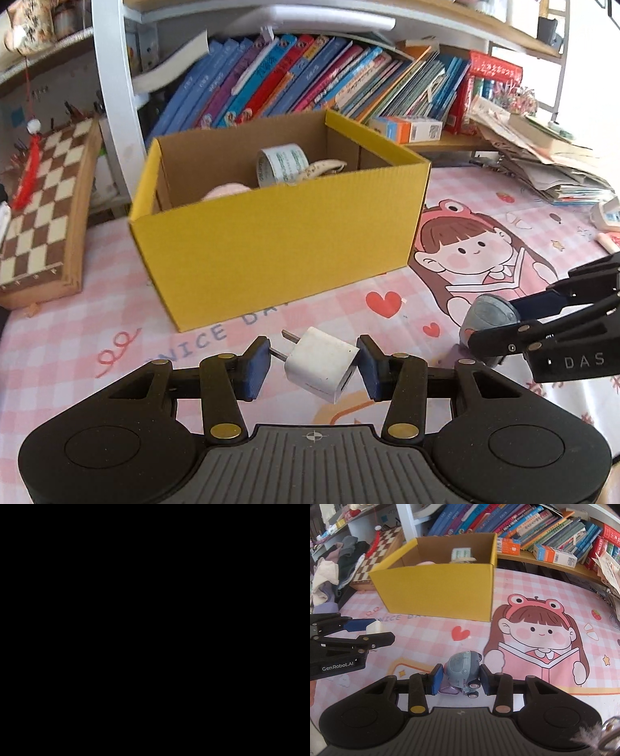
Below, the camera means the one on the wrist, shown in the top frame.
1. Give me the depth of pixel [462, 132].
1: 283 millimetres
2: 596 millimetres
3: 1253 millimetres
2
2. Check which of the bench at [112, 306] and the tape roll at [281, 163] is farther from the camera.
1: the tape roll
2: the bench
1
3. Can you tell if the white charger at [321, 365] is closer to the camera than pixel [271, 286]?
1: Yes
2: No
1
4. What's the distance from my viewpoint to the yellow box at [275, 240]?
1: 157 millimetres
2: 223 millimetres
2
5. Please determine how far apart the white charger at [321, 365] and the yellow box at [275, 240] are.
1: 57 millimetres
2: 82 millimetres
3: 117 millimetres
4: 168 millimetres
3
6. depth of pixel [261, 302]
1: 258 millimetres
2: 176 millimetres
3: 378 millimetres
1
